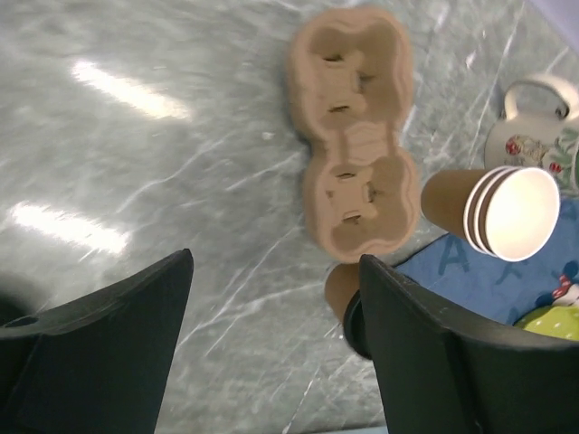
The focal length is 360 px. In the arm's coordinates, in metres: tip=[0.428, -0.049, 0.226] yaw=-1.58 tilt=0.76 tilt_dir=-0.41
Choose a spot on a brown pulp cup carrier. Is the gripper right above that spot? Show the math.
Brown pulp cup carrier: at (350, 56)
Going straight down, the gripper lands at: (209, 196)
Offset right in the image ≈ 0.129 m
Offset up in the image ≈ 0.131 m
Image right, in the arm's axes = (cos(yaw), sin(yaw)) = (cos(-1.58), sin(-1.58)) = (-0.009, -1.000)
Image up, in the arm's axes = (-sin(yaw), cos(yaw)) = (1.000, -0.009)
Move = offset right · image right + offset up · image up = 0.129 · (-0.009, -1.000) + 0.131 · (1.000, -0.009) = (0.130, -0.130) m
Goal = tip + move = (0.428, -0.049) + (0.130, -0.130) = (0.558, -0.179) m
Distance to move = √(0.130² + (-0.130)²) = 0.184 m
Lined up (within 0.02 m)? 0.184 ≥ 0.02, so no
